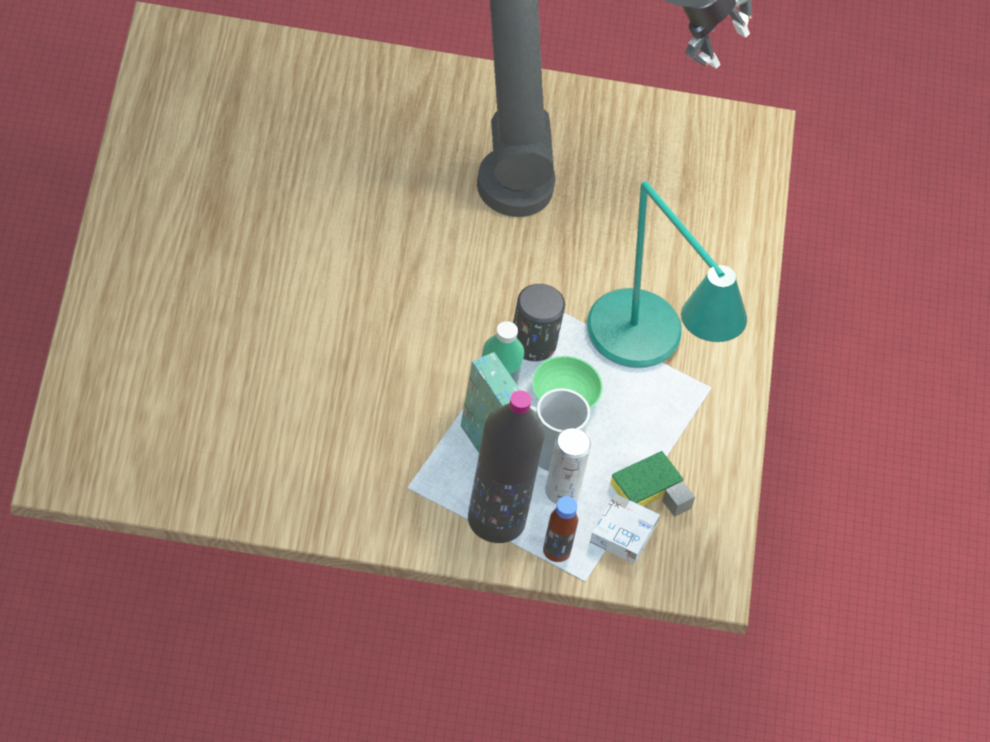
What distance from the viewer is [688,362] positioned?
17.427ft

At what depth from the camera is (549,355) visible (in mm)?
5276

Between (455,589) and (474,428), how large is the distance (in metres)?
0.675

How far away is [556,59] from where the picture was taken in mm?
6464

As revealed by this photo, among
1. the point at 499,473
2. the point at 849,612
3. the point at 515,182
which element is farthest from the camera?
the point at 849,612

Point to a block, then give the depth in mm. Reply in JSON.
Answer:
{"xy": [678, 499], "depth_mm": 5121}

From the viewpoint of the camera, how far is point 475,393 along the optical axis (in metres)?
5.089

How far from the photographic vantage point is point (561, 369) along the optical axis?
5260 millimetres

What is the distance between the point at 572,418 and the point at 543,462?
3.19 inches

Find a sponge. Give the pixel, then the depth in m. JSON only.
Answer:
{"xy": [646, 479], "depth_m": 5.141}

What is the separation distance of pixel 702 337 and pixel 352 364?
0.580 metres

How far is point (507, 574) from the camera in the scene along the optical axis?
505.0 cm

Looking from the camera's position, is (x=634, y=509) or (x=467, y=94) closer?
(x=634, y=509)

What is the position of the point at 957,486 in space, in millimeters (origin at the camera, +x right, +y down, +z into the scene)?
(807, 201, 5993)

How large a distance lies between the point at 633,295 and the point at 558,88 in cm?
49.1

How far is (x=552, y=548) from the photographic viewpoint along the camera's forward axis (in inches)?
198.59

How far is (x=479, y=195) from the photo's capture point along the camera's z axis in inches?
214.65

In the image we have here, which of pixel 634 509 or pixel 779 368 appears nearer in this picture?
pixel 634 509

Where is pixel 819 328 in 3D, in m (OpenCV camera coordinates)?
(0.583, -0.076, 6.161)
